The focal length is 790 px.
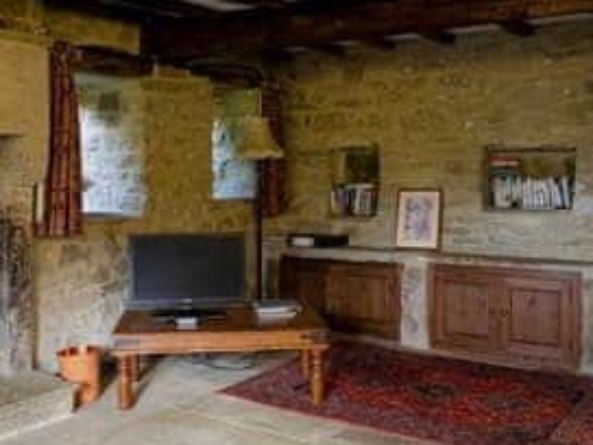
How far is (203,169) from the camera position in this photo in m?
5.69

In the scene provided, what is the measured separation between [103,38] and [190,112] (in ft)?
3.09

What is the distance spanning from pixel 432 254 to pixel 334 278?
0.78 metres

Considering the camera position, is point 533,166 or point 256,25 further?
point 533,166

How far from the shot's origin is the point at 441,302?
18.8ft

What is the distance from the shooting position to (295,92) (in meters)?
6.43

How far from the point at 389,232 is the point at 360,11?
203cm

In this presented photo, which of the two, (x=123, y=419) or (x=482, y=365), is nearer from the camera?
(x=123, y=419)

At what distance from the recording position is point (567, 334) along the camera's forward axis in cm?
537

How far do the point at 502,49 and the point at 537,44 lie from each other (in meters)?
0.23

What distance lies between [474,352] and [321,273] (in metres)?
1.23

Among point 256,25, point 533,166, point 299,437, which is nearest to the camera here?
point 299,437

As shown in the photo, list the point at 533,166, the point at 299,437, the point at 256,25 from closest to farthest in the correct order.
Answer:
the point at 299,437 → the point at 256,25 → the point at 533,166

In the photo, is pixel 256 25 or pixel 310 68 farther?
pixel 310 68

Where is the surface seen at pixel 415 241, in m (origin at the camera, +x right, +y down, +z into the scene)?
(0.84, 0.11, 5.92)

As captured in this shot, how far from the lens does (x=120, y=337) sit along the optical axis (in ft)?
13.9

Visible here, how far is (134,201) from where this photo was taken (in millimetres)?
5294

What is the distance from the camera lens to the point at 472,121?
5.71 meters

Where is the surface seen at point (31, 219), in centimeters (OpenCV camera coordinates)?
(-147, -2, 427)

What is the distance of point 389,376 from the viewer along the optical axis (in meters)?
5.08

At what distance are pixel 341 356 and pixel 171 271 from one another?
1.48m

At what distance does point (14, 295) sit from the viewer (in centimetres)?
423

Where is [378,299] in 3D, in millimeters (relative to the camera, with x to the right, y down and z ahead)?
(574, 541, 5962)
